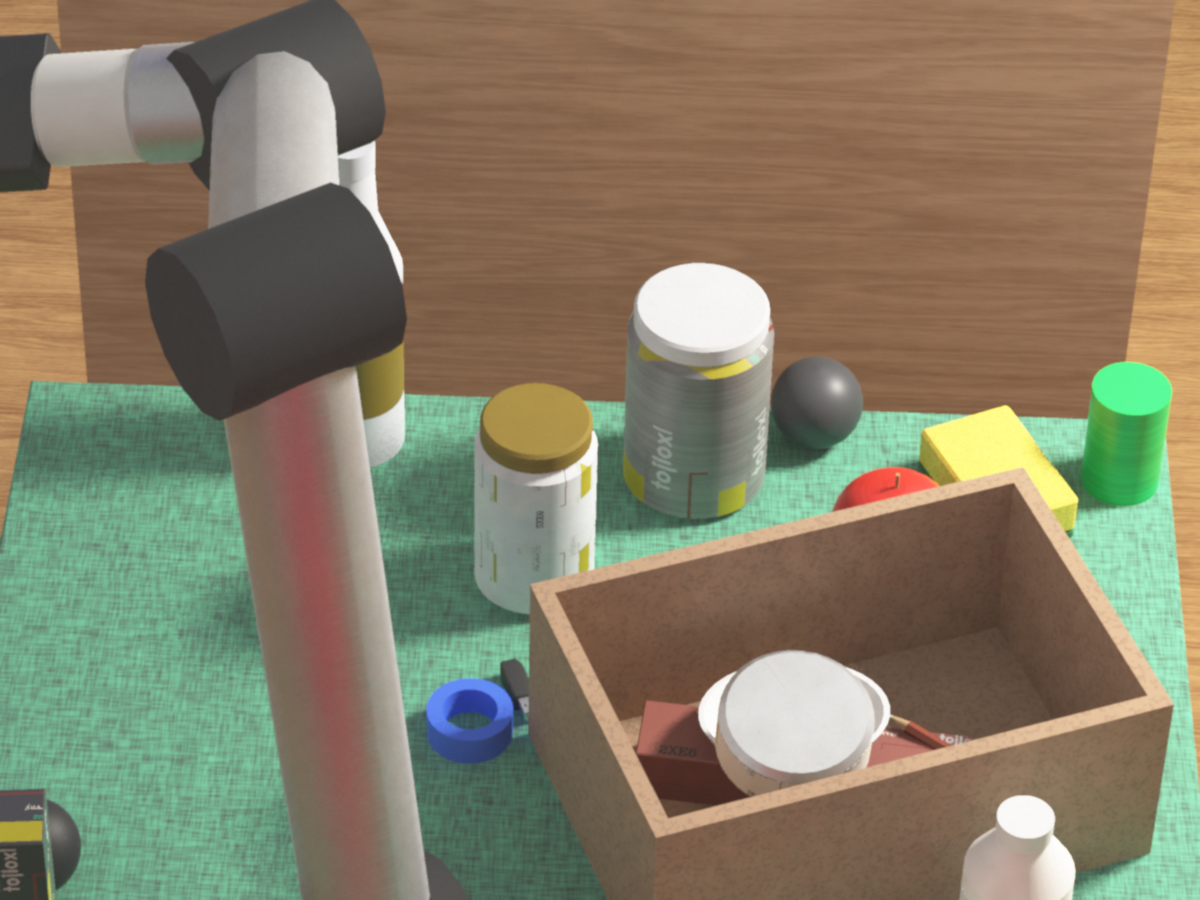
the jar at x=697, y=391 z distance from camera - 2.6m
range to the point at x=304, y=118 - 2.2m
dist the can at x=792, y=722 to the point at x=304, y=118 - 0.4m
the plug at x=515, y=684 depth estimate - 2.5m
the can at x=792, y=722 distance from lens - 2.3m
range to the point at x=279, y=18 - 2.3m
